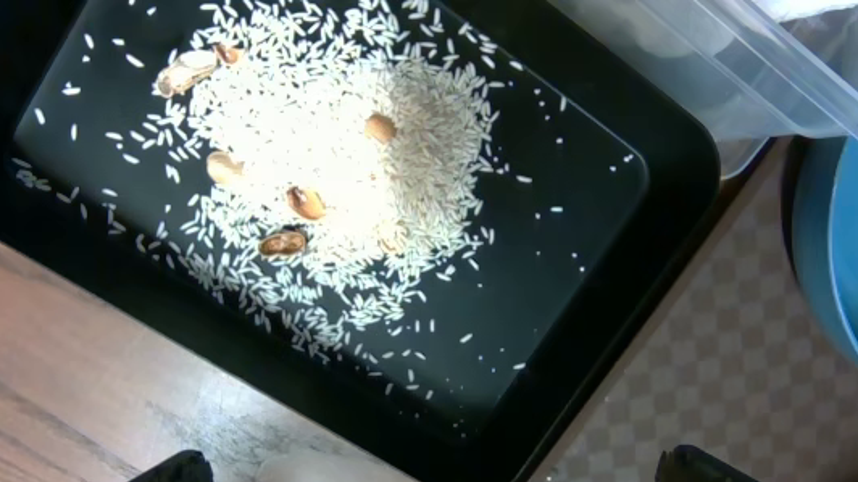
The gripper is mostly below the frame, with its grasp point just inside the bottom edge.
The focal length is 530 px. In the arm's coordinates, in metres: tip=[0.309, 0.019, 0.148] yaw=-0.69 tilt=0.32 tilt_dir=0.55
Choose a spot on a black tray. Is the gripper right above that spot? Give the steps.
Black tray: pixel (560, 313)
Going straight down, the gripper lands at: (394, 312)
Error right in the picture ~ 0.081 m
Error up in the picture ~ -0.001 m
Picture right, in the arm's axes = (cos(yaw), sin(yaw)) = (cos(-0.69), sin(-0.69)) = (0.771, -0.637)
Picture up, in the arm's axes = (-sin(yaw), cos(yaw)) = (0.637, 0.771)
Move = error right * picture right + error up * picture up = 0.081 * (0.771, -0.637) + (-0.001) * (0.637, 0.771) = (0.062, -0.052) m
Goal = tip + move = (0.309, 0.019) + (0.062, -0.052) = (0.371, -0.033) m
Distance to move = sqrt(0.062**2 + (-0.052)**2) = 0.081 m
Lined up (within 0.02 m)? 0.081 >= 0.02, so no
